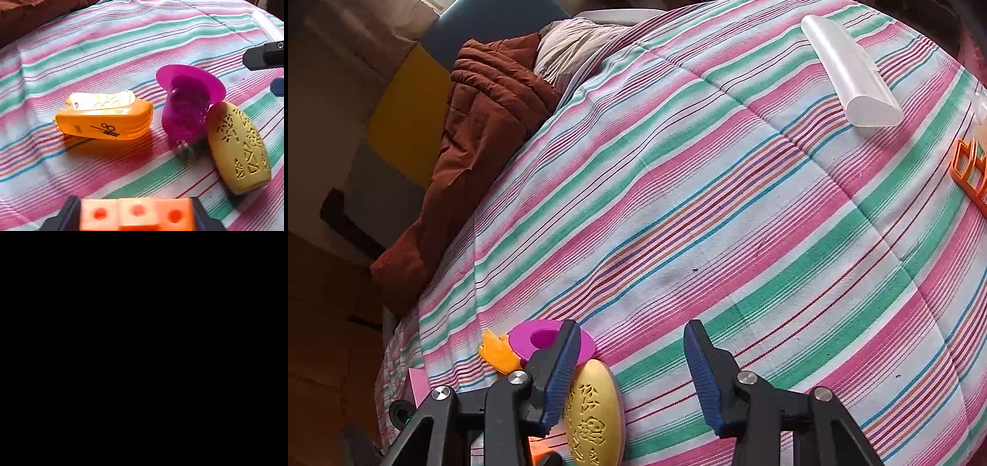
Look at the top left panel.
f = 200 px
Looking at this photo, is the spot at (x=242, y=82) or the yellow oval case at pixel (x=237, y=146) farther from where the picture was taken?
The spot at (x=242, y=82)
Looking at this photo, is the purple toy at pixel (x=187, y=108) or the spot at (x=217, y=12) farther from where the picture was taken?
The spot at (x=217, y=12)
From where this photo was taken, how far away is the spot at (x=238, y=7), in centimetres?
41.5 cm
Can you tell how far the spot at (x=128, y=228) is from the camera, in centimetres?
8.4 cm
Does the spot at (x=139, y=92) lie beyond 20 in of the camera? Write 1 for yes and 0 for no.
0
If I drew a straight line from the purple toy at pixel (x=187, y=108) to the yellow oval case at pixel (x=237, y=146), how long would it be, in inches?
1.7 in
